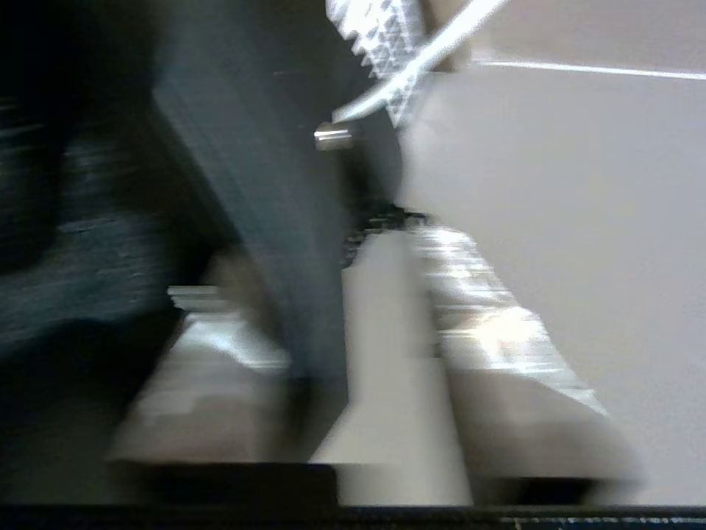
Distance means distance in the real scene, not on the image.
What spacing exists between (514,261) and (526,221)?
30mm

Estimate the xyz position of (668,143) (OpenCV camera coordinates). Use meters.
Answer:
(0.205, -0.080, 0.331)

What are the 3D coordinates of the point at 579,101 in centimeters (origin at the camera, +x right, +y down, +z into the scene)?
(16.2, -11.7, 35.8)

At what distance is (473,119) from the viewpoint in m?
0.382

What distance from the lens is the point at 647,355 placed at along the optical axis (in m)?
0.296

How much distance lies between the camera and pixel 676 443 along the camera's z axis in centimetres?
27.9

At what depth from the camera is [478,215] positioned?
0.358 m

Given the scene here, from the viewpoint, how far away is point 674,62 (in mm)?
343

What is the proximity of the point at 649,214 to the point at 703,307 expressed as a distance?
0.064 meters

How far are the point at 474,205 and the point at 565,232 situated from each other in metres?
0.064

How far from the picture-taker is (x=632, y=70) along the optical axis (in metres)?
0.353

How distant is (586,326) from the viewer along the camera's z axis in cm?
31.2

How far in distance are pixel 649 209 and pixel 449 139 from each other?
0.471 ft

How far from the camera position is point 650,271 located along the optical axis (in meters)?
0.308
